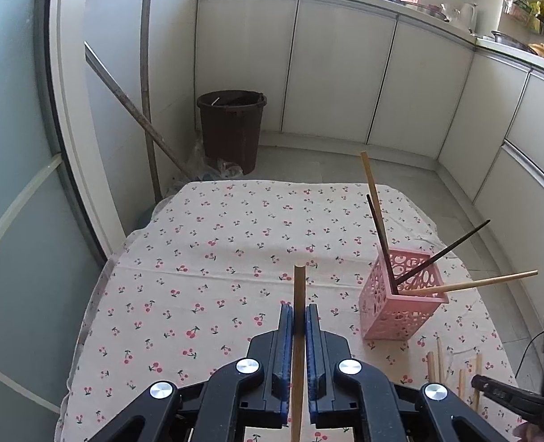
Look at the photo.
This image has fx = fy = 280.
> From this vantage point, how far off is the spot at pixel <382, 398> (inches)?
about 2.2 inches
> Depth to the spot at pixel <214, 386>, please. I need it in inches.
about 2.6 inches
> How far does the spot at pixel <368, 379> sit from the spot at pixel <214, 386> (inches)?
about 1.7 inches
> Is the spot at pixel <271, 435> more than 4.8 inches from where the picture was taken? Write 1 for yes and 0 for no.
1
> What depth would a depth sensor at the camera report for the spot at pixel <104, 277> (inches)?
about 14.7 inches
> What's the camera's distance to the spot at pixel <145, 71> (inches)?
about 19.7 inches
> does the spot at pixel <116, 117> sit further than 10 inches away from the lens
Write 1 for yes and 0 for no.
1
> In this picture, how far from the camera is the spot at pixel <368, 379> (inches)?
about 2.6 inches
